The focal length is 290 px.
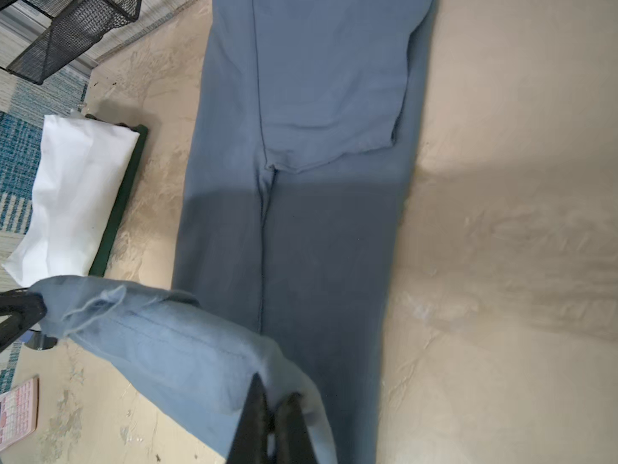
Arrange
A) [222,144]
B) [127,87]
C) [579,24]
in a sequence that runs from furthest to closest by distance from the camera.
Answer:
[127,87]
[222,144]
[579,24]

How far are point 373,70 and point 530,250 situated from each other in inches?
6.15

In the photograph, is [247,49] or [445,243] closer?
[445,243]

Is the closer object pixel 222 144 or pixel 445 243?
pixel 445 243

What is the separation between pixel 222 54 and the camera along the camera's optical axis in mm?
311

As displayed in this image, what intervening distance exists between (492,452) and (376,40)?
0.260 metres

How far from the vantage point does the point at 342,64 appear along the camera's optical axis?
247 mm

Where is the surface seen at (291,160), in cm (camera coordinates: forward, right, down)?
(25.6, -1.7, -6.0)

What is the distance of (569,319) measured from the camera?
161 mm

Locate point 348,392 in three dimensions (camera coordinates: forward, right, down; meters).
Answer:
(0.196, 0.025, 0.099)

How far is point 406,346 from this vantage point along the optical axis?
188 millimetres

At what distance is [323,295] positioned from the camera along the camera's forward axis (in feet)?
0.715

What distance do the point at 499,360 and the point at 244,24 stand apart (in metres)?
0.351

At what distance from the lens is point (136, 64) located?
0.444 metres

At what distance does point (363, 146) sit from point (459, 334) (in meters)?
0.131

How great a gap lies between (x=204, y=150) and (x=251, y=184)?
0.078m

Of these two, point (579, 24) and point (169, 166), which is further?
point (169, 166)

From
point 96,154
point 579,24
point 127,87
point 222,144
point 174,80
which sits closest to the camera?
point 579,24

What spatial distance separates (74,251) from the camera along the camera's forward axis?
0.321 m

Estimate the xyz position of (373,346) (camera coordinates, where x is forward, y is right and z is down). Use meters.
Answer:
(0.196, 0.040, 0.070)

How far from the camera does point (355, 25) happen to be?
0.245 m

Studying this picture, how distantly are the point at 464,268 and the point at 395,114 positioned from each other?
0.353ft

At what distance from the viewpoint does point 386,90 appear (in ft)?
0.733
